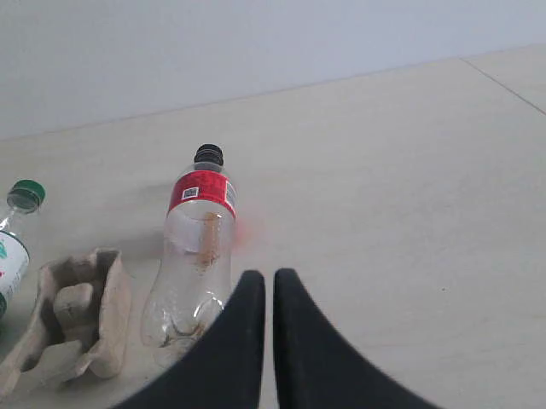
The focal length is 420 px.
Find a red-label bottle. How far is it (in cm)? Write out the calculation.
Pixel: (194, 247)
Edges: (164, 241), (231, 256)
Span in the image = √((231 - 164)² + (256 - 241)²) = 69 px
True span ≈ 6.4 cm
Depth = focal length · true span / span in the image = 420 · 6.4 / 69 = 39.0 cm
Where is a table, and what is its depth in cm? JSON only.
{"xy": [508, 85], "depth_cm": 56.9}
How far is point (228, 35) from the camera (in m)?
0.604
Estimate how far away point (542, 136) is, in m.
0.460
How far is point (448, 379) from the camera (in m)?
0.265
